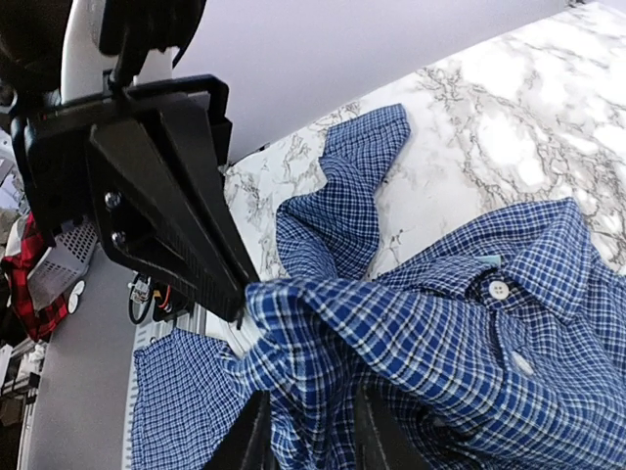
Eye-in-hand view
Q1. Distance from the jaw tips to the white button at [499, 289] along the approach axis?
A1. 7.4cm

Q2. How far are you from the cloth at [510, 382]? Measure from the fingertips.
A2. 7.6cm

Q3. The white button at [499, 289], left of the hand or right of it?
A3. right

